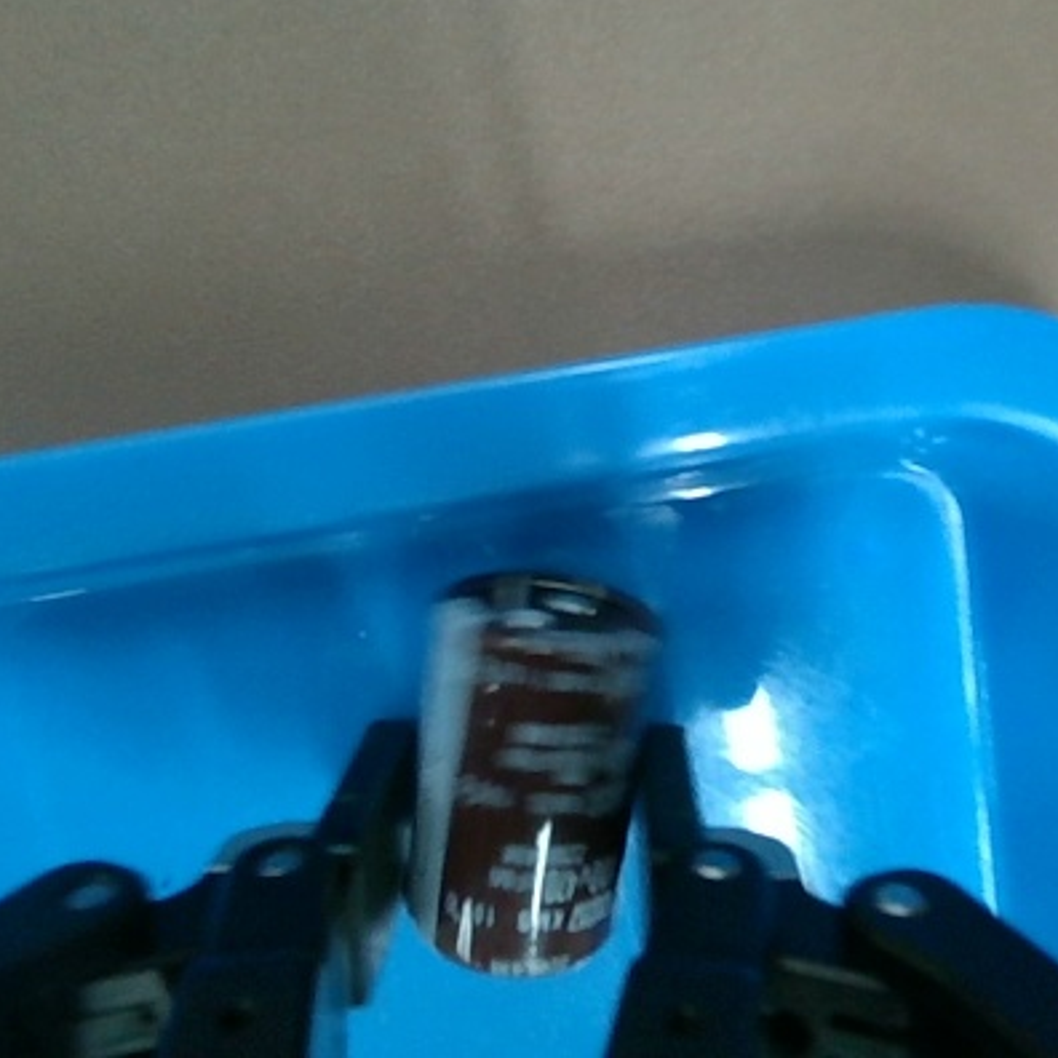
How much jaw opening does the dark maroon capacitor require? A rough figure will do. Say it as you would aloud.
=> Three centimetres
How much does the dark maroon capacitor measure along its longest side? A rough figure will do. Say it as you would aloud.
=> Five centimetres
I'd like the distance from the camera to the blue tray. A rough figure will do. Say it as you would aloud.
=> Fifteen centimetres
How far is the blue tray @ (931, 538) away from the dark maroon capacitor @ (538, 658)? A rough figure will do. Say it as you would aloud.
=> Six centimetres
